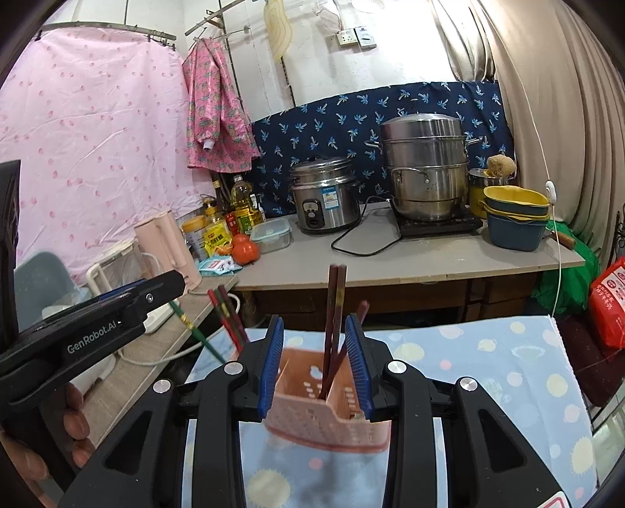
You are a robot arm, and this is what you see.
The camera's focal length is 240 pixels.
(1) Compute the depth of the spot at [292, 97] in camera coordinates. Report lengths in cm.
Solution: ~100.1 cm
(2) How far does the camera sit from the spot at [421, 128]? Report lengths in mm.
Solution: ~546 mm
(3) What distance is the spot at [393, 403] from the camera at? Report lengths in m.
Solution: ~0.064 m
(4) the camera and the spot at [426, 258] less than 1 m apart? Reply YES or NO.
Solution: YES
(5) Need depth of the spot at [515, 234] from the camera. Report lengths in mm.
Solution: ~487 mm
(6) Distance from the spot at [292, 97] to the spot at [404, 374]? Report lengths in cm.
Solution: ~127.3 cm
